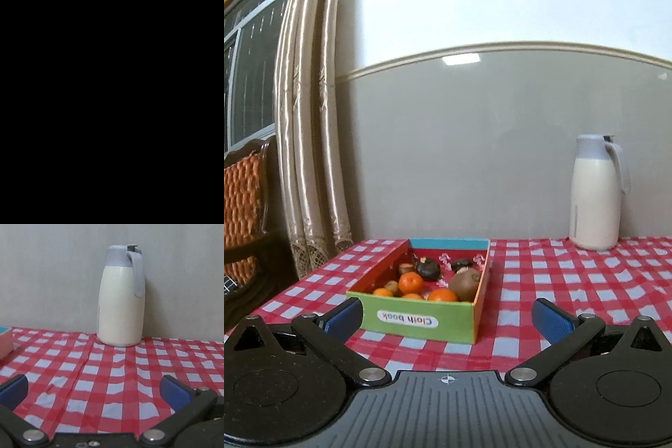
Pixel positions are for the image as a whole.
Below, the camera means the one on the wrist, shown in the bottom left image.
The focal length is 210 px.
How long is the white thermos jug at pixel (120, 298)? (Unit: inches) Format: JSON
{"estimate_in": 10.4}
